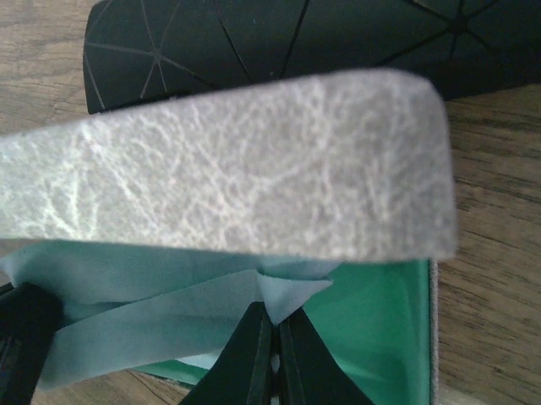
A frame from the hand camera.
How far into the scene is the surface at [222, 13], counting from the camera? approx. 9.1 cm
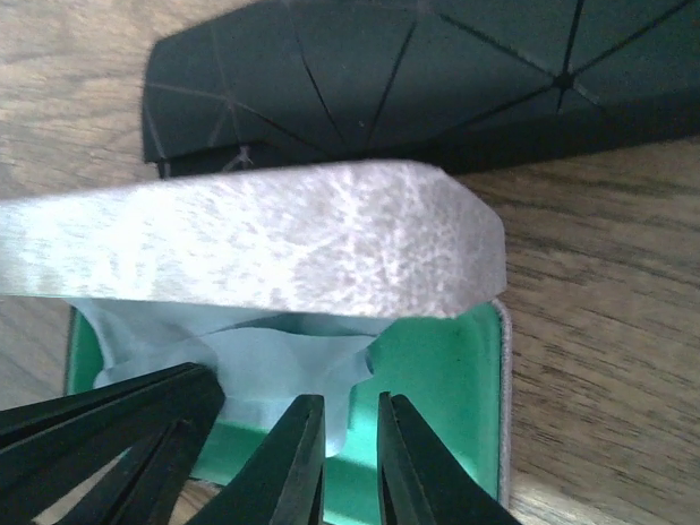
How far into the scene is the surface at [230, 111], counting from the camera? approx. 11.9 cm
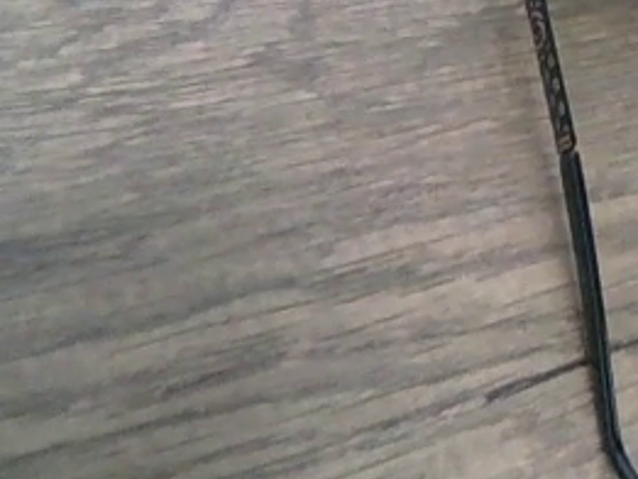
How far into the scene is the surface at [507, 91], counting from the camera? approx. 20.9 cm
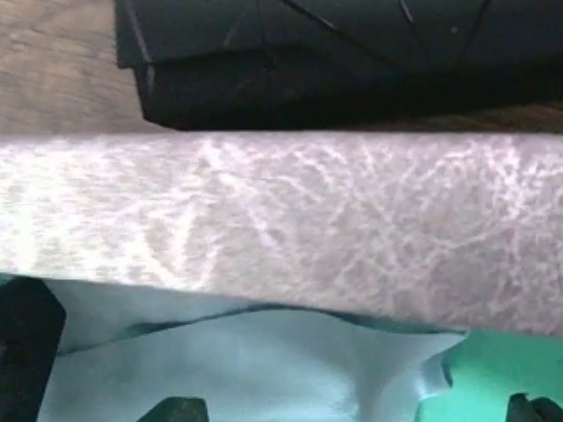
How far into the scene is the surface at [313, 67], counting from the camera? approx. 13.0 cm
